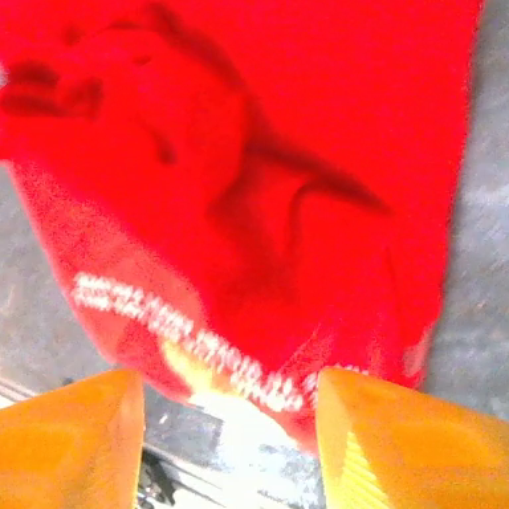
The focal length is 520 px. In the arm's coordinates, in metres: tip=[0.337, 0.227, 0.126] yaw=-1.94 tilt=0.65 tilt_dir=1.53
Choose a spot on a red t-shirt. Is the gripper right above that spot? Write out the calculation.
Red t-shirt: at (236, 82)
Going straight down, the gripper lands at: (410, 163)
Offset right in the picture ~ -0.057 m
Offset up in the picture ~ 0.013 m
Picture right, in the arm's axes = (cos(yaw), sin(yaw)) = (cos(-1.94), sin(-1.94)) = (-0.361, -0.933)
Picture up, in the arm's axes = (-sin(yaw), cos(yaw)) = (0.933, -0.361)
Move = offset right * picture right + offset up * picture up = -0.057 * (-0.361, -0.933) + 0.013 * (0.933, -0.361) = (0.033, 0.048) m
Target = tip + move = (0.337, 0.227) + (0.033, 0.048) = (0.370, 0.275) m
Length of the move = sqrt(0.033**2 + 0.048**2) = 0.058 m
Lined up (within 0.02 m)? 0.058 >= 0.02, so no
